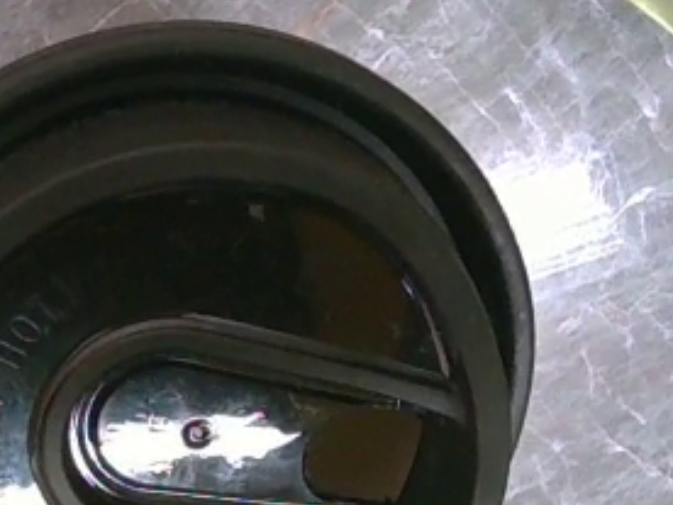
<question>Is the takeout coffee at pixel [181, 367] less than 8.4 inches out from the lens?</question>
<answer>Yes.</answer>
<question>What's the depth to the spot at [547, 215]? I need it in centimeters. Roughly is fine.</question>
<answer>25 centimeters.</answer>
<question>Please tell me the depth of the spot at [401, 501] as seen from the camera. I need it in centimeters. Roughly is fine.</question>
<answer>12 centimeters.</answer>
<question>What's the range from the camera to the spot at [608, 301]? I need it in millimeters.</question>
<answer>258 millimeters.</answer>
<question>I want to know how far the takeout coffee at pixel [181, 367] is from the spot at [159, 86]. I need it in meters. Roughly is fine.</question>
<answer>0.03 meters.</answer>
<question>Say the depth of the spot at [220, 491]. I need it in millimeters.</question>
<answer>112 millimeters.</answer>
